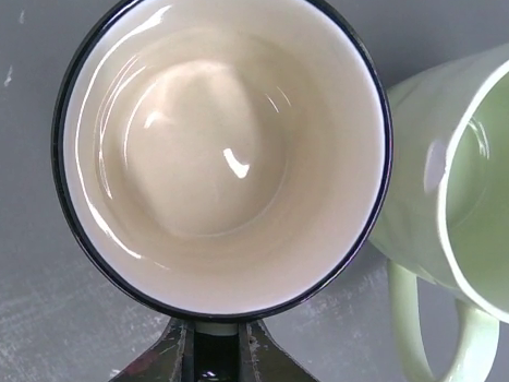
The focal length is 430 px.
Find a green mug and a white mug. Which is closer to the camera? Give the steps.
Green mug: pixel (480, 218), depth ≈ 20.7 cm
White mug: pixel (223, 138), depth ≈ 13.7 cm
Comparison: 13.7 < 20.7
Answer: white mug
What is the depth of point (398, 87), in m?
0.172
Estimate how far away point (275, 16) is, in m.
0.109
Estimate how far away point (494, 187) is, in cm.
20.4
